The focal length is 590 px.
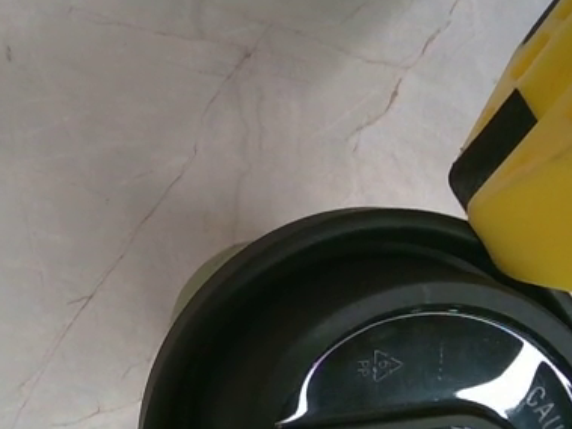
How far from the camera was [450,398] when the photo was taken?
0.298 feet

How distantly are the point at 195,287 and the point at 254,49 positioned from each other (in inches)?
3.18

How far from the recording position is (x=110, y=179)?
0.188 m

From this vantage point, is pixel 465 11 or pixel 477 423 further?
pixel 465 11

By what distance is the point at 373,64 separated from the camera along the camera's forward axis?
21.0 centimetres

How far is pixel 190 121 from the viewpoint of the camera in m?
0.194

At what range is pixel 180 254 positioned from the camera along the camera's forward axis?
196 millimetres

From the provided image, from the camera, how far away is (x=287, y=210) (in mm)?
205

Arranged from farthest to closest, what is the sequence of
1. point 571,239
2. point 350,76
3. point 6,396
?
point 350,76
point 6,396
point 571,239

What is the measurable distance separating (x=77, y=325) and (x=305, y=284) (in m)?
0.125

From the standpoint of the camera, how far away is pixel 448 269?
3.54 inches

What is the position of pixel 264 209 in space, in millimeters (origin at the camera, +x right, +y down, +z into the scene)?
(-7, -1, 202)

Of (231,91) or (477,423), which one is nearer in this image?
(477,423)

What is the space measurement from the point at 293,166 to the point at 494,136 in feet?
0.308

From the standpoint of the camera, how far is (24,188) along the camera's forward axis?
0.596 ft

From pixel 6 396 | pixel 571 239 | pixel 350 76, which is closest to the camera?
pixel 571 239

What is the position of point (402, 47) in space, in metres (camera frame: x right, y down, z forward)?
(0.039, -0.057, 0.212)

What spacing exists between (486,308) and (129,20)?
148 millimetres

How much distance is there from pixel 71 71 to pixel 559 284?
0.151 meters

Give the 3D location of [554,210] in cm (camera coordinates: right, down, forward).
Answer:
(3.8, 0.0, 8.7)

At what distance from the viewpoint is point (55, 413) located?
18.8 cm

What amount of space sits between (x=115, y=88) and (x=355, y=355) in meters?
0.135

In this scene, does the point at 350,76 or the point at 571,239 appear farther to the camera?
the point at 350,76
